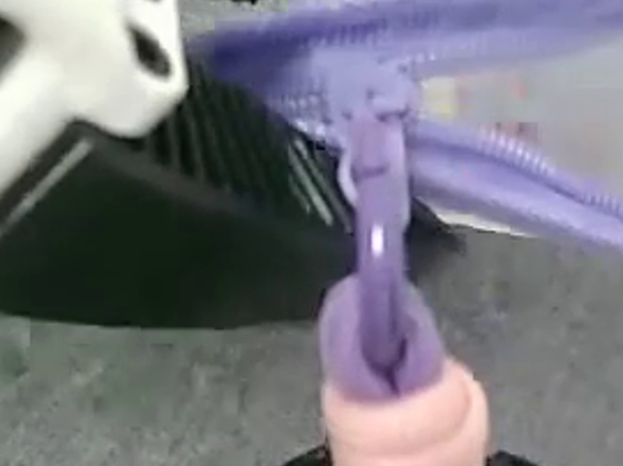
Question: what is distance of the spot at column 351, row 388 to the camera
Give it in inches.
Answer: around 4.4 inches

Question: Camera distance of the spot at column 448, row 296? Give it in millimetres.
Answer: around 347 millimetres

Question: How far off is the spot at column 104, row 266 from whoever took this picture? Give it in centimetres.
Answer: around 11.6 centimetres

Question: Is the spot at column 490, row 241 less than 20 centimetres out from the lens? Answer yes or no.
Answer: no

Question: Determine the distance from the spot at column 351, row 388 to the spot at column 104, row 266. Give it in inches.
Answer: around 1.1 inches

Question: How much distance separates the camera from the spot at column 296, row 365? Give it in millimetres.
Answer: around 326 millimetres

